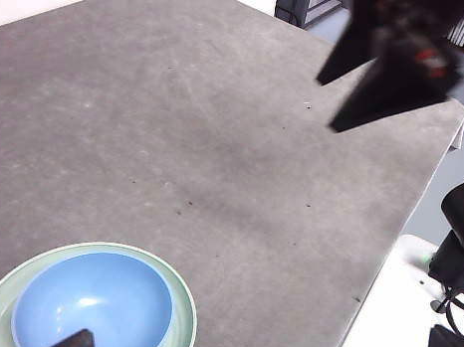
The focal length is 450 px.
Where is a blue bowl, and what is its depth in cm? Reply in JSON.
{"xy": [111, 294], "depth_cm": 47.4}
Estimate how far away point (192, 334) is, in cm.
45.3
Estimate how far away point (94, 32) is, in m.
0.861
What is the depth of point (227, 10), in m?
1.048
